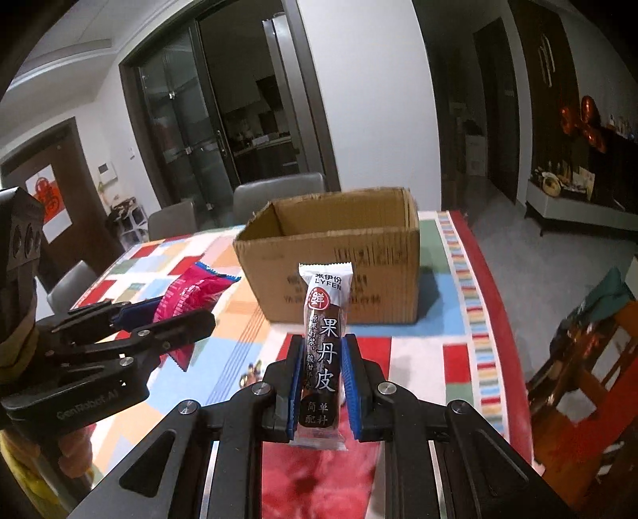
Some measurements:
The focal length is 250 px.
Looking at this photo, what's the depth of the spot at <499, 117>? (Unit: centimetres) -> 184.7 centimetres.
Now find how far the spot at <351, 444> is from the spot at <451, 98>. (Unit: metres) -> 3.902 metres.
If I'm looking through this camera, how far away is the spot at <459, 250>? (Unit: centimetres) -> 43.4 centimetres.
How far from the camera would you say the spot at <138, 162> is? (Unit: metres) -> 1.482 metres.
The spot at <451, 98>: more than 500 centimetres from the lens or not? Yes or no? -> No.
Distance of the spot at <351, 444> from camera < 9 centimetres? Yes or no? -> No.
